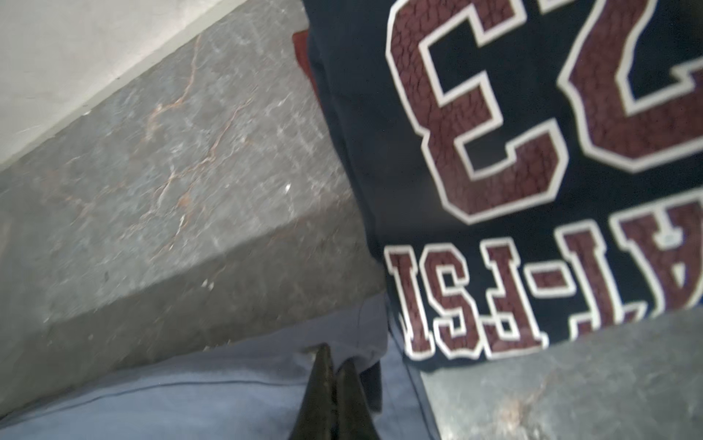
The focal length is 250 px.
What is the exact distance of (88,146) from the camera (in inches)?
10.67

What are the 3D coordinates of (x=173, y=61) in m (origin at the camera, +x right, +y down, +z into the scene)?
(-0.158, -0.143, 0.237)

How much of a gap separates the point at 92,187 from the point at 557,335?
16.00 inches

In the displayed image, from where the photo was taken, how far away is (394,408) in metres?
0.17

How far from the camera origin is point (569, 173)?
0.11m

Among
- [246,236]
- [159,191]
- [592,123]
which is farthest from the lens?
[159,191]

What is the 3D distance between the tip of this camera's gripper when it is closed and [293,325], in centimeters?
10.6

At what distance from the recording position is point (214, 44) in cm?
22.3

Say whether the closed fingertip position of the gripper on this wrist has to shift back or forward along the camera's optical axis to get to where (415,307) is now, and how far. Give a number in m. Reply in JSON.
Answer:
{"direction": "forward", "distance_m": 0.032}

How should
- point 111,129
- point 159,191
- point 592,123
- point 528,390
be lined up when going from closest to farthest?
point 592,123 → point 528,390 → point 159,191 → point 111,129

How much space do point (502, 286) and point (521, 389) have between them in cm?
7.1

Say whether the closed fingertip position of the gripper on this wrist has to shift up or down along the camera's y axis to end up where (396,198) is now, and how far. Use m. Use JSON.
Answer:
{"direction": "up", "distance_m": 0.062}

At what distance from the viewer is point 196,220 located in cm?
22.2

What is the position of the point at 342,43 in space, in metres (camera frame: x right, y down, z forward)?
(0.003, -0.094, 0.140)

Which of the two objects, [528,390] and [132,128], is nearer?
[528,390]

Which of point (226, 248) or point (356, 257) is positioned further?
point (226, 248)

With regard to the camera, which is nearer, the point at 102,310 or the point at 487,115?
the point at 487,115

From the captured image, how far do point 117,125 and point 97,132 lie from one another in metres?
0.03

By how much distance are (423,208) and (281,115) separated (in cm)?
13.5

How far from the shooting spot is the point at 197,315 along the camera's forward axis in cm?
21.9

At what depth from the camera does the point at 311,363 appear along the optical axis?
15.8cm

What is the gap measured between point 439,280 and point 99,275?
0.33m

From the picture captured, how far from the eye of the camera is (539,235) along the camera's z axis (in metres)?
0.11

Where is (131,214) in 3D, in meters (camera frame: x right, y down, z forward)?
(-0.206, -0.005, 0.247)

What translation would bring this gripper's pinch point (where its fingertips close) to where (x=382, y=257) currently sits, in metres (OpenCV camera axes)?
(0.026, -0.031, 0.040)

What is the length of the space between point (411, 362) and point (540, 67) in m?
0.14

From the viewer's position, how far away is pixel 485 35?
0.359 ft
